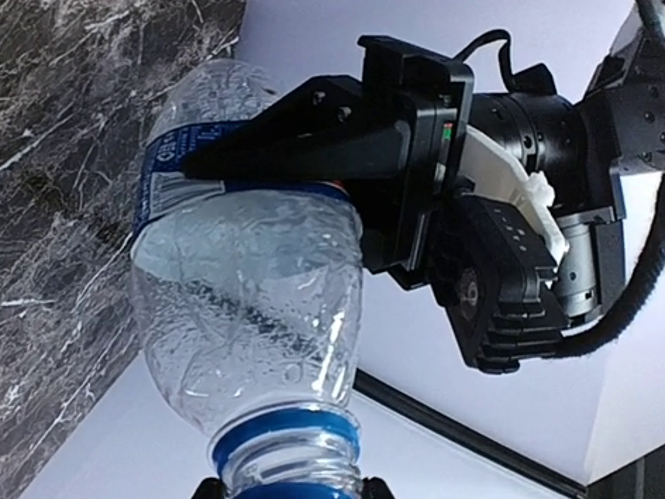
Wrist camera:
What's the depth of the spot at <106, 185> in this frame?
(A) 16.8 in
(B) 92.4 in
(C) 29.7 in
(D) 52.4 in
(A)
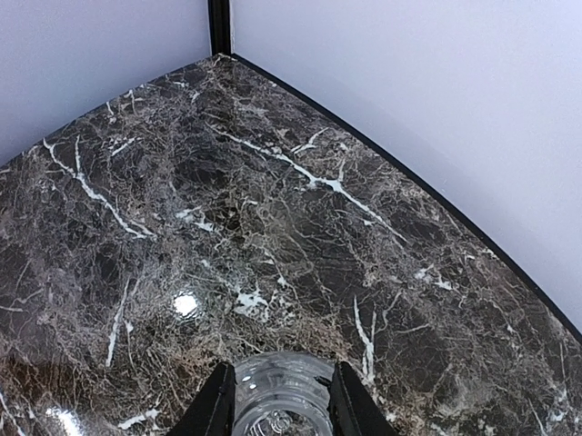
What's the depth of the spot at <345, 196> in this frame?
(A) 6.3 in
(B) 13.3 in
(B)
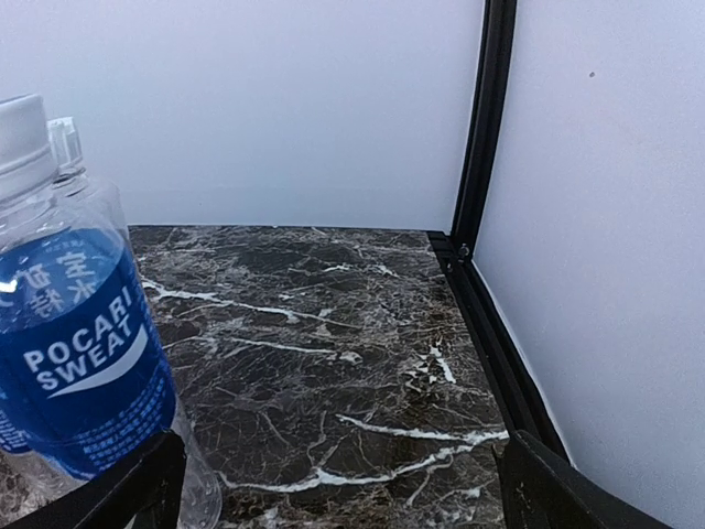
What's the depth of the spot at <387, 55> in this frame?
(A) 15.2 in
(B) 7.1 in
(A)
